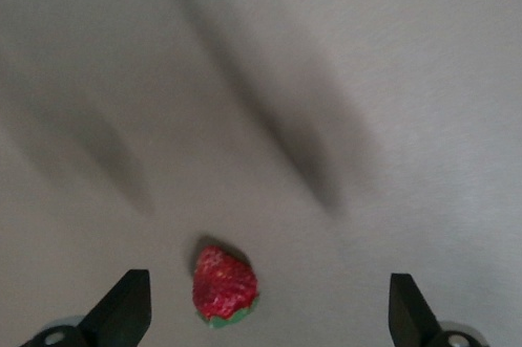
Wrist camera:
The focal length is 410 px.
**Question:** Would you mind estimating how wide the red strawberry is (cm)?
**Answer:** 3.0 centimeters

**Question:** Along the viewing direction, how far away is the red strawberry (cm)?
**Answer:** 19.2 centimeters

